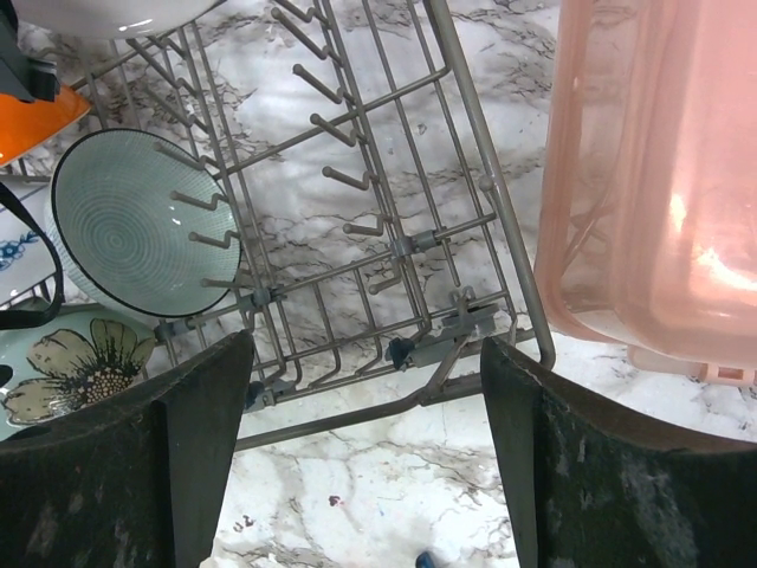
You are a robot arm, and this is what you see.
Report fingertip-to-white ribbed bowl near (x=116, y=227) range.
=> 19 centimeters
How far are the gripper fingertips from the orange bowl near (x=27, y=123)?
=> 27 centimeters
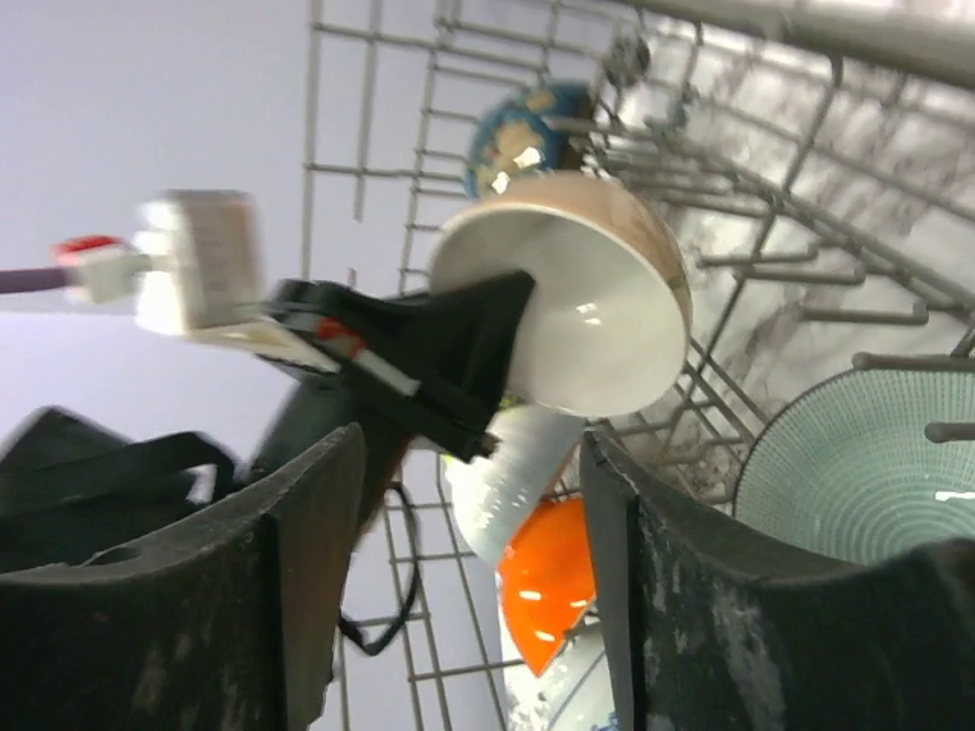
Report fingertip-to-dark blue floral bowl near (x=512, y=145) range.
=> 27 centimeters
